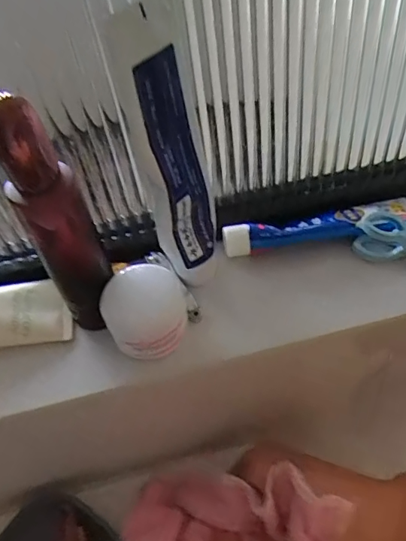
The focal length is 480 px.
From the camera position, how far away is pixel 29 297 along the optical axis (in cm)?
38.6

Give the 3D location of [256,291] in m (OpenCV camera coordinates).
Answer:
(0.042, 0.017, 0.382)

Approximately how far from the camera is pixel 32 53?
3.231 feet

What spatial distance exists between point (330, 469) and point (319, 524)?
0.058 m

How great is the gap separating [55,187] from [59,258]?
0.056m

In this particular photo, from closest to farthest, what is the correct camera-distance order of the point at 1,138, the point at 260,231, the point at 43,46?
the point at 1,138
the point at 260,231
the point at 43,46

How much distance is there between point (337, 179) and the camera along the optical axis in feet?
1.385

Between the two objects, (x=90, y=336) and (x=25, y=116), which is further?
(x=90, y=336)

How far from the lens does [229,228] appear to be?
39.1cm

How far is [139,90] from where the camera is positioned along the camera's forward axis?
265 mm

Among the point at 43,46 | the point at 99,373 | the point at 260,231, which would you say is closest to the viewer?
the point at 99,373

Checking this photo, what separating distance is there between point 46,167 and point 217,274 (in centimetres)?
16.2

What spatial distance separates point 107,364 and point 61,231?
0.107 m

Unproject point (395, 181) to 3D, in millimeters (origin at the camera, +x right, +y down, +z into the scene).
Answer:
(173, -80, 421)

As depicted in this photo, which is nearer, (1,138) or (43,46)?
(1,138)

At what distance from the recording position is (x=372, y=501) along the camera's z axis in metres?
0.362

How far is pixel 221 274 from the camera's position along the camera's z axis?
0.388 metres

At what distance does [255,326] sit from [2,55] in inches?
37.21

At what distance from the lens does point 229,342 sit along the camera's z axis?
0.362 metres

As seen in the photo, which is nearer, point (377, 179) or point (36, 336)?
point (36, 336)

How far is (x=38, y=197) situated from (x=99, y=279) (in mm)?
86

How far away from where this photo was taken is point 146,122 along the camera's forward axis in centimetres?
28.0

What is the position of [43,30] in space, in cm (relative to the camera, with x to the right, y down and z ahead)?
(-31.3, -47.0, 93.0)
